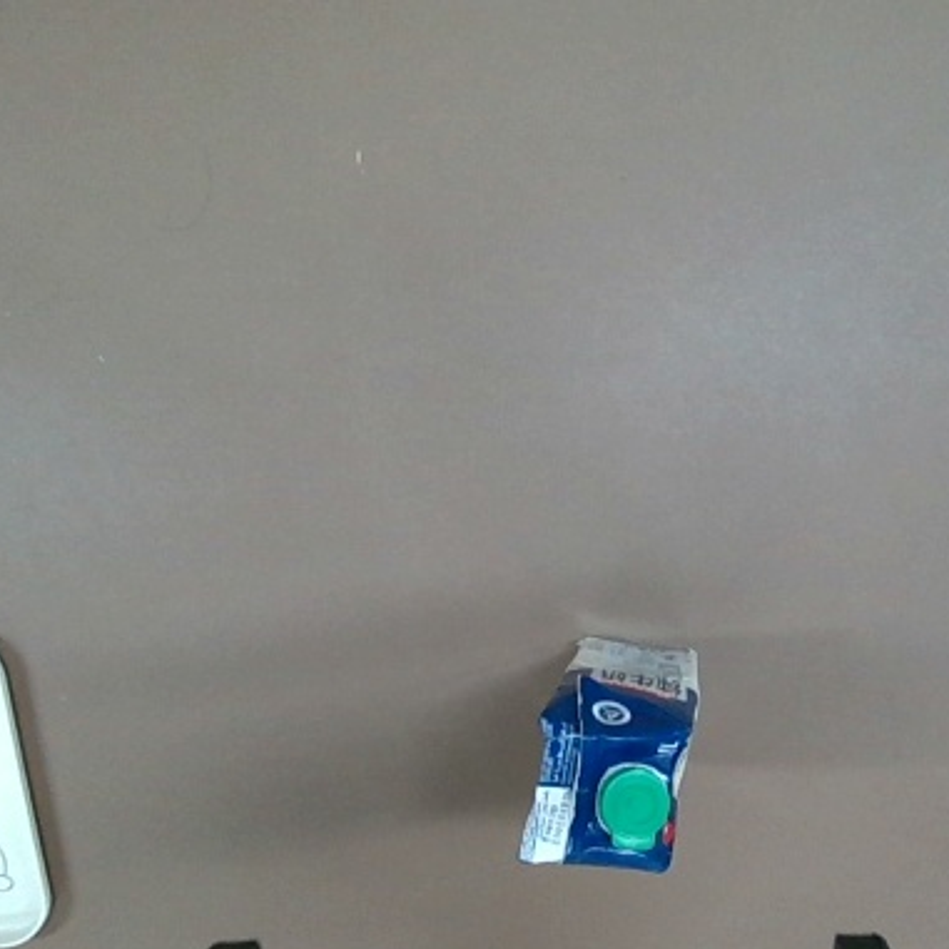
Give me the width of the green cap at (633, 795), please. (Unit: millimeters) 31mm
